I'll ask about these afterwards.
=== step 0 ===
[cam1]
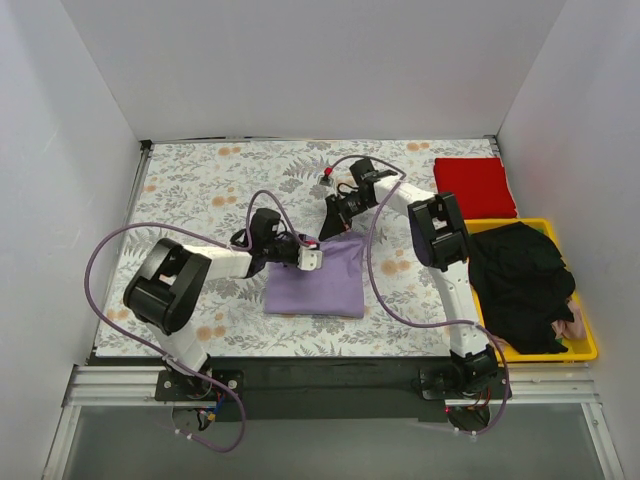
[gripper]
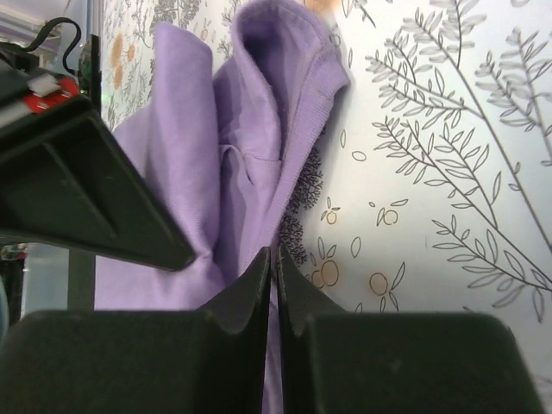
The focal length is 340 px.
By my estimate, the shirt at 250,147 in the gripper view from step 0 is 17.4 centimetres from the camera.
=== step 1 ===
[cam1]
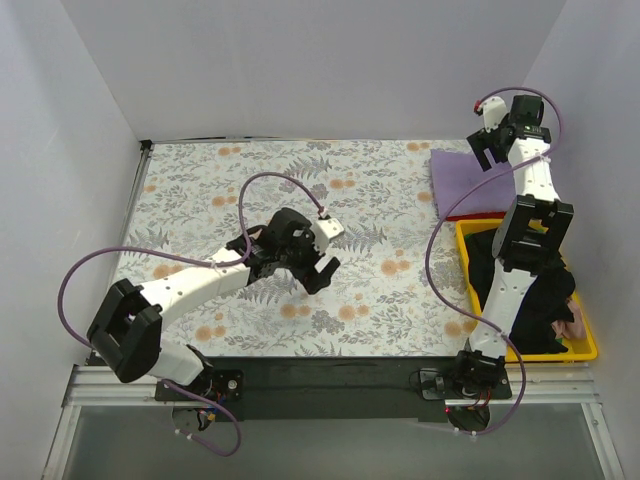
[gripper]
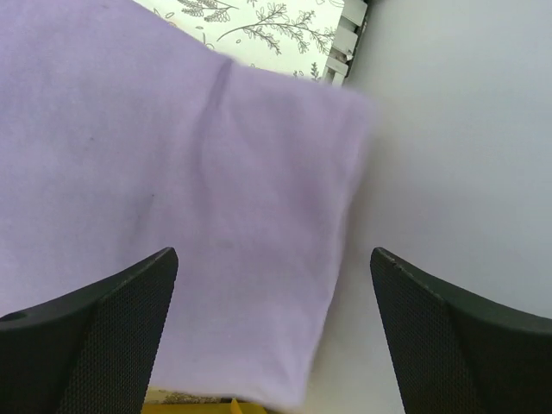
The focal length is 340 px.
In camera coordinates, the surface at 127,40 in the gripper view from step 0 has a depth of 38.2 centimetres.
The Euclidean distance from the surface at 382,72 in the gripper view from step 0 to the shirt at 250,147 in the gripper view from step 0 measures 7.1 centimetres.
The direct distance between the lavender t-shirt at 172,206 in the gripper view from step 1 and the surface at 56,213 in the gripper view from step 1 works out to 7.0 centimetres.
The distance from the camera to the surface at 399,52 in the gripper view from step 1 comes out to 27.8 centimetres.
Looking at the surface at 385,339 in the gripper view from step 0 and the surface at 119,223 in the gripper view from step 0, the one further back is the surface at 119,223 in the gripper view from step 0.
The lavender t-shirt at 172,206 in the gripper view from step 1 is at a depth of 23.7 centimetres.
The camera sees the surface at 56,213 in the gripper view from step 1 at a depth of 20.7 centimetres.
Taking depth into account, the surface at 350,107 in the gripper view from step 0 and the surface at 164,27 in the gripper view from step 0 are 10.6 centimetres apart.
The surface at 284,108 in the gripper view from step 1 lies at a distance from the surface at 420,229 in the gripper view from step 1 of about 13.0 centimetres.
